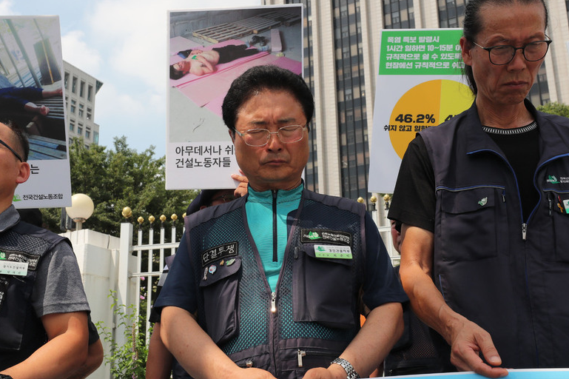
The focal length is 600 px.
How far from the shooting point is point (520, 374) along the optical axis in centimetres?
151

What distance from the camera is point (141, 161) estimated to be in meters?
25.3

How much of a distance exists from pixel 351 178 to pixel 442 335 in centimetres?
4945

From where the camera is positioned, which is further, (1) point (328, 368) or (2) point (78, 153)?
(2) point (78, 153)

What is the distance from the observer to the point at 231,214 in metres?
1.93

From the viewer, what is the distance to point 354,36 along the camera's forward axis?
54.5 m

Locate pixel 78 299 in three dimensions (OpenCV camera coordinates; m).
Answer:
(-0.67, 0.36, 1.92)

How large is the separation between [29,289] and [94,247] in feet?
15.4

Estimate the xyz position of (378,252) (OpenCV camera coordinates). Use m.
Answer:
(0.29, 0.19, 1.86)

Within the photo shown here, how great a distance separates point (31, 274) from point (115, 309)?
15.2 feet

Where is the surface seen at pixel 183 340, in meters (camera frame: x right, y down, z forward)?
(-0.28, 0.42, 1.66)

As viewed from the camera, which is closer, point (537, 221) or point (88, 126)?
point (537, 221)

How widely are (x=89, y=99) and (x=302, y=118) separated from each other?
71.1 meters

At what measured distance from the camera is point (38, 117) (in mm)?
3623

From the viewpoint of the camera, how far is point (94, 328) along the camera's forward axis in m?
2.10

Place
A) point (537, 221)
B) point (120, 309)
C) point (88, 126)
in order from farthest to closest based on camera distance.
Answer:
point (88, 126) > point (120, 309) > point (537, 221)

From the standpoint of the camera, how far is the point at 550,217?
6.06 feet

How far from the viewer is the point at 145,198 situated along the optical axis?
23090 millimetres

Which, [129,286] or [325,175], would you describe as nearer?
[129,286]

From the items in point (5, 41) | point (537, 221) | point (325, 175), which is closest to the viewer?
point (537, 221)

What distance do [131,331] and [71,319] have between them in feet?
16.0

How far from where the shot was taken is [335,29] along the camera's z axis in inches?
2181

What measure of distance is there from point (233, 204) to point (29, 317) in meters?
0.75
